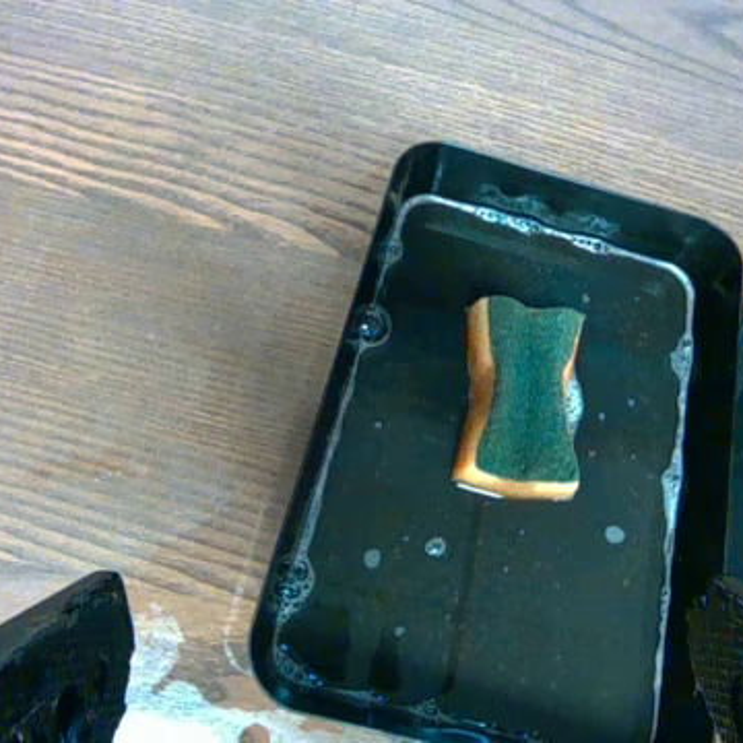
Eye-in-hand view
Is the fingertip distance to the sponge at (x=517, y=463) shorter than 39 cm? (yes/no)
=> Yes.
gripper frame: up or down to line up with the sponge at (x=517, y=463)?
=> Move the gripper down.
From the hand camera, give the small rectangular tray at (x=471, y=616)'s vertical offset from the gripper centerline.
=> 15.5 cm down relative to the gripper axis.
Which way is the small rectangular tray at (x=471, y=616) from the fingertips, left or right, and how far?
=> It comes to 2.6 cm to the right.
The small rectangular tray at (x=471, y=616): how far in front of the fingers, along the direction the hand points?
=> The small rectangular tray at (x=471, y=616): 14.8 cm.
